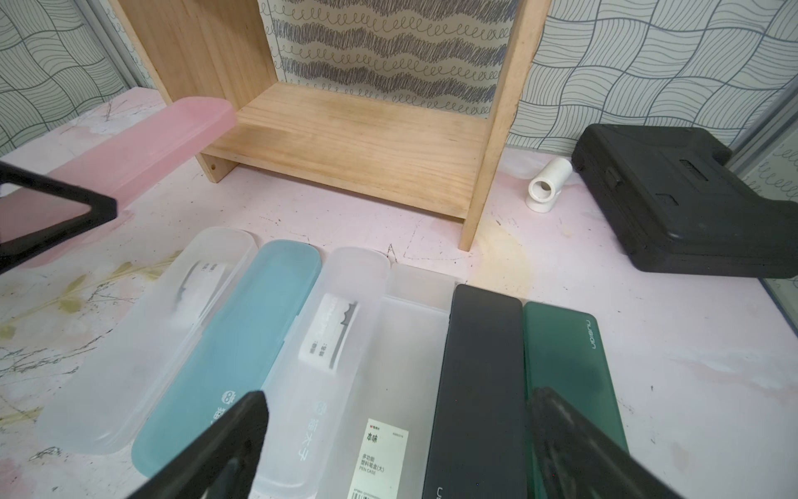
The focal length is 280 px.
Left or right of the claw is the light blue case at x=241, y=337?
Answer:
Left.
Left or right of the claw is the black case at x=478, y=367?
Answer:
Right.
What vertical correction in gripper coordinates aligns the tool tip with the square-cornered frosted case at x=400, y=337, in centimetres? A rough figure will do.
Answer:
11 centimeters down.
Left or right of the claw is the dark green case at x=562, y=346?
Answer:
Right.
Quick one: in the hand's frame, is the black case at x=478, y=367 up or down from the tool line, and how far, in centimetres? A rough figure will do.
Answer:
11 centimeters down.
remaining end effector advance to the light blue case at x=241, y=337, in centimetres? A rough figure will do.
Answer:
14 centimeters.
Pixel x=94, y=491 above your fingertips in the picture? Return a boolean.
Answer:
False.
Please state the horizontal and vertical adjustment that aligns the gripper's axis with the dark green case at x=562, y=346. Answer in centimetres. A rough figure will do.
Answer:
15 centimeters right, 11 centimeters down.
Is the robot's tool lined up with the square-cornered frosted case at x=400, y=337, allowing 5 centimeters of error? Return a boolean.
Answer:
False
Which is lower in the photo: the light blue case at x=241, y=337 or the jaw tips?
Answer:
The jaw tips.
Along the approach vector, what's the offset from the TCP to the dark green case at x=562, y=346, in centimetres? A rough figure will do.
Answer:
13 centimeters.
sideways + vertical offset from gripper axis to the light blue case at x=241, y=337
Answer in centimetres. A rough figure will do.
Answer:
15 centimeters left, 11 centimeters down.
